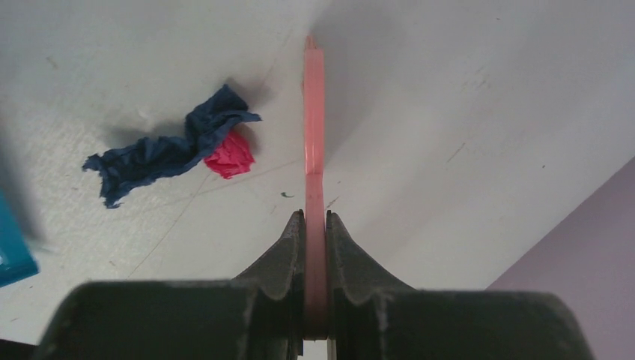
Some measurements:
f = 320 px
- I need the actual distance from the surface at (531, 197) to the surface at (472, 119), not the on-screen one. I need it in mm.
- 169 mm.
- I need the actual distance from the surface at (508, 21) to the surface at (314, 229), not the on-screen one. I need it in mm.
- 279 mm.
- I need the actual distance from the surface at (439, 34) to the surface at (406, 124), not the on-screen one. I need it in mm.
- 79 mm.
